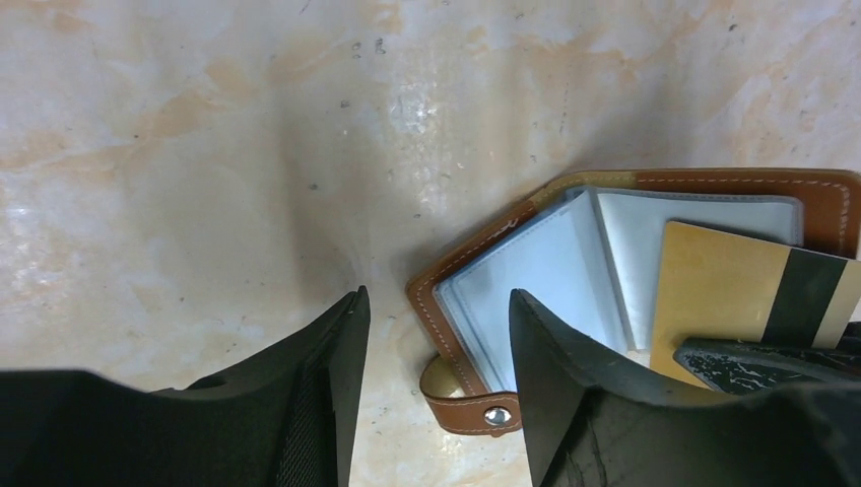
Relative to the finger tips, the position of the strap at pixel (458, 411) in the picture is lower.
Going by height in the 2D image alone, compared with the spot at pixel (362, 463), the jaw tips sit higher.
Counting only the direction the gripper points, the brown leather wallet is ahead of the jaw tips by 1.1 cm.
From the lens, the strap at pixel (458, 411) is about 16.0 cm away.
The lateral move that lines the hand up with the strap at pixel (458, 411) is 0.8 cm to the right.
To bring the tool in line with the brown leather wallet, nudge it right.
